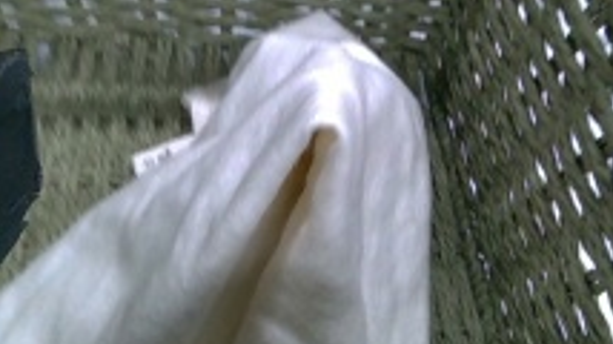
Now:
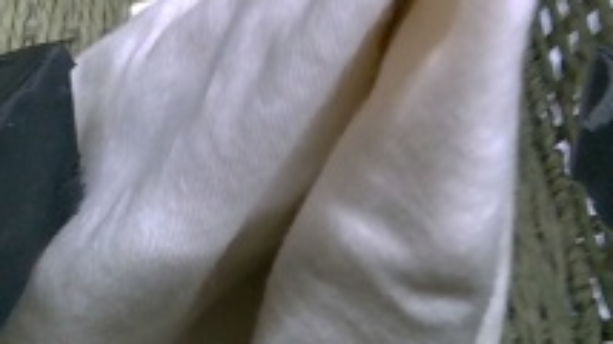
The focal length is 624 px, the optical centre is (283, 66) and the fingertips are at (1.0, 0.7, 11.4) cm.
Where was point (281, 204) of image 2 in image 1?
[228, 317]
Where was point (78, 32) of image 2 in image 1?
[92, 178]
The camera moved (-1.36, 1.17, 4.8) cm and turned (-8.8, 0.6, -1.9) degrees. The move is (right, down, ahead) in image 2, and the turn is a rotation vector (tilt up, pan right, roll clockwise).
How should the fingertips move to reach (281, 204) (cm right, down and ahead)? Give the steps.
Same point in image 1: (228, 317)
Lens distortion: small
With the camera's turn undone = (228, 317) rotated by (8.8, -0.6, 1.9) degrees = (218, 210)
Shift in x = 218 - 281 = -63 px
Pixels from centre = 218 - 283 = -65 px
Depth = (focal length * move right - pixels from centre * move ahead) / shift = (624 * (-1.36) - (-65) * 4.8) / (-63) = (-848.64 - (-312)) / (-63) = -536.64 / (-63) = 8.5 cm
Right of the camera = (x - centre x) * depth / focal length = (281 - 283) * 8.5 / 624 = 0.0 cm
Down from the camera = (y - centre y) * depth / focal length = (204 - 66) * 8.5 / 624 = 1.9 cm
From the fingertips = (right, down, depth) - fingertips = (0.0, 1.9, 8.5) - (1.0, 0.7, 11.4) = (-1.0, 1.2, -2.9) cm
Between the fingers? maybe
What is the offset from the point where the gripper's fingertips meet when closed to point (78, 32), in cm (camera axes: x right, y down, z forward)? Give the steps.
Same point in image 1: (92, 178)
Lens distortion: small
With the camera's turn undone = (92, 178) rotated by (8.8, -0.6, 1.9) degrees = (86, 75)
Shift in y = 75 - 32 = 43 px
Pixels from centre = 75 - 66 = 9 px
Depth = (focal length * move down - pixels from centre * move ahead) / shift = (624 * 1.17 - 9 * 4.8) / 43 = (730.08 - 43.2) / 43 = 686.88 / 43 = 16.0 cm
Right of the camera = (x - centre x) * depth / focal length = (78 - 283) * 16.0 / 624 = -5.3 cm
Down from the camera = (y - centre y) * depth / focal length = (32 - 66) * 16.0 / 624 = -0.9 cm
From the fingertips = (right, down, depth) - fingertips = (-5.3, -0.9, 16.0) - (1.0, 0.7, 11.4) = (-6.3, -1.6, 4.6) cm
Between the fingers? no
